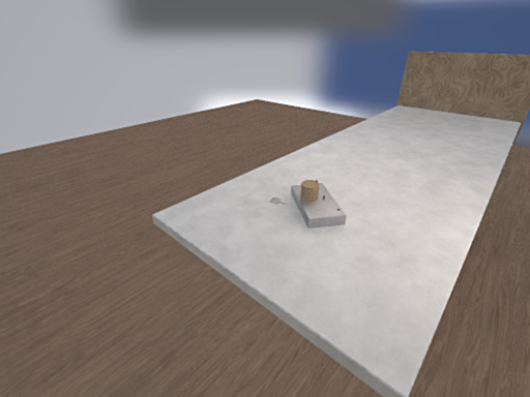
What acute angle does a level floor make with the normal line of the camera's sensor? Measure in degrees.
About 30°
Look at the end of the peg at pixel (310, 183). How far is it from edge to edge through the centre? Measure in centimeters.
About 4.5 cm
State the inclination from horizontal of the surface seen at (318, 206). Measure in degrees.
About 1°
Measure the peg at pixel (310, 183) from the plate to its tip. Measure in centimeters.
About 3.9 cm
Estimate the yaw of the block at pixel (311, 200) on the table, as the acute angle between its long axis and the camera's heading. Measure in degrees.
About 9°
